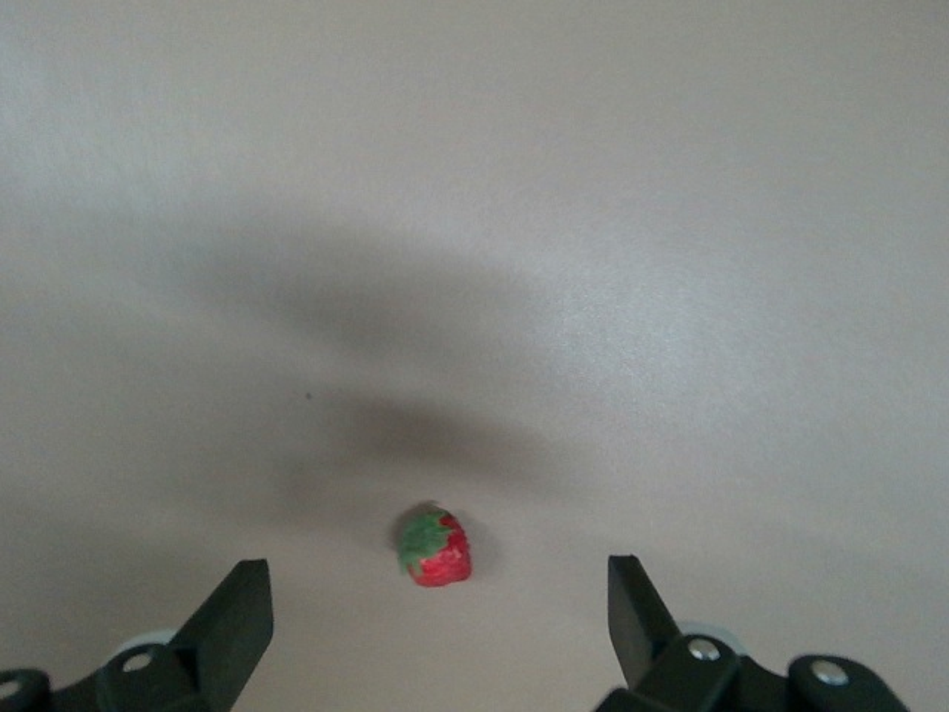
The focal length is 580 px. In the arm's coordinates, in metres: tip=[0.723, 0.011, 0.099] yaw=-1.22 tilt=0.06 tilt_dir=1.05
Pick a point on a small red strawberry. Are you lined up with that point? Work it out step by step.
Small red strawberry: pixel (433, 542)
Spot straight below the gripper: (461, 470)
Offset right in the image ≈ -0.011 m
Offset up in the image ≈ -0.025 m
Image right, in the arm's axes = (cos(yaw), sin(yaw)) = (cos(-1.22), sin(-1.22)) = (0.344, -0.939)
Image up, in the arm's axes = (-sin(yaw), cos(yaw)) = (0.939, 0.344)
Move = offset right * image right + offset up * image up = -0.011 * (0.344, -0.939) + (-0.025) * (0.939, 0.344) = (-0.027, 0.002) m
Goal = tip + move = (0.723, 0.011) + (-0.027, 0.002) = (0.696, 0.013) m
Distance to move = sqrt((-0.027)^2 + 0.002^2) = 0.027 m
Lined up (within 0.02 m)? 0.027 >= 0.02, so no
